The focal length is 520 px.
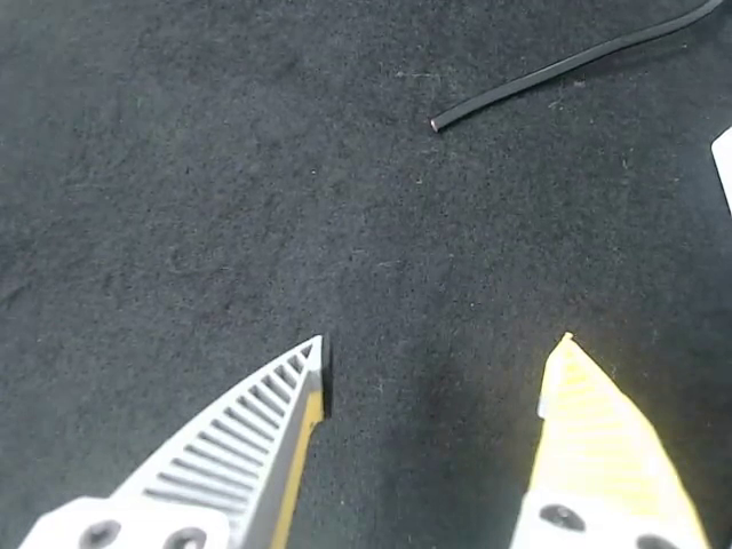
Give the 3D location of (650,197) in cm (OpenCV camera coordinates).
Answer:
(10.3, -2.5, 18.2)

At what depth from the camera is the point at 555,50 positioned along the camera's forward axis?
0.20 m

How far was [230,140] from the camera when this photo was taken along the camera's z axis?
0.659 feet

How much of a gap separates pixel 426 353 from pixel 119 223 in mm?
120

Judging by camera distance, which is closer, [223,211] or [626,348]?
[626,348]

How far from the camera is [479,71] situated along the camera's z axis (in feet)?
0.67

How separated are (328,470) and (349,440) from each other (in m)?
0.01

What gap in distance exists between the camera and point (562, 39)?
0.21m

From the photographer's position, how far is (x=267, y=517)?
86 mm

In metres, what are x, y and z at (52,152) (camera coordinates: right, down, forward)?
(-0.118, -0.045, 0.204)

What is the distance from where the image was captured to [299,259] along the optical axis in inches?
7.20

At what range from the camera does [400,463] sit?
6.26 inches

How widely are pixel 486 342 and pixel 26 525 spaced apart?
154 mm

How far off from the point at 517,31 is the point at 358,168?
0.09 meters

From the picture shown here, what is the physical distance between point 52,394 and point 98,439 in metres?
0.02

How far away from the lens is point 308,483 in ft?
0.52

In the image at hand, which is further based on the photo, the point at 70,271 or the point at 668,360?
the point at 70,271

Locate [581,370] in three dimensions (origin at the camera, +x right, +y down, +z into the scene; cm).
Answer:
(5.1, 2.3, 11.7)

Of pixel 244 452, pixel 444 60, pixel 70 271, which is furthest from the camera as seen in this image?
pixel 444 60

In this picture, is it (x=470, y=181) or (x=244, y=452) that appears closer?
(x=244, y=452)

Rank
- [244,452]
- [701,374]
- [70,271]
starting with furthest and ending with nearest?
[70,271] → [701,374] → [244,452]

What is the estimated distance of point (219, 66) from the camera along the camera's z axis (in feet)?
0.70

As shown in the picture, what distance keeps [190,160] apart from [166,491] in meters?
0.14
